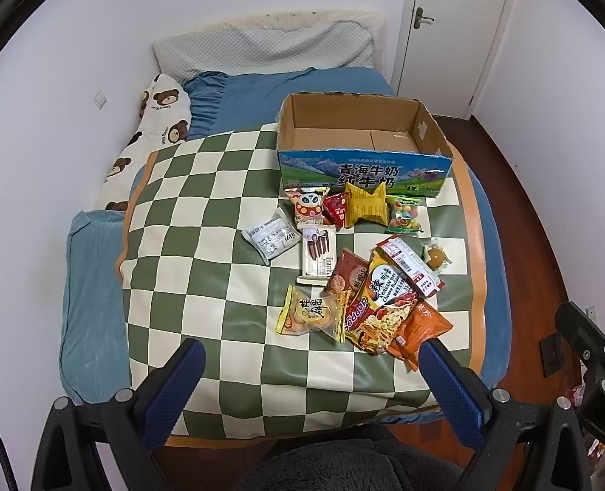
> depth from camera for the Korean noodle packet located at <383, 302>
About 43.4 cm.
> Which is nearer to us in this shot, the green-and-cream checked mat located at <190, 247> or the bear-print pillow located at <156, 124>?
The green-and-cream checked mat.
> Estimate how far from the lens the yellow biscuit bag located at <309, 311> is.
About 43.9 cm.
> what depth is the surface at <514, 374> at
About 93.4 cm.
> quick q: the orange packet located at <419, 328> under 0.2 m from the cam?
No.
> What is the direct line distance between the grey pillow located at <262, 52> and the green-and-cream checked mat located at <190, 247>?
About 148.4 cm.
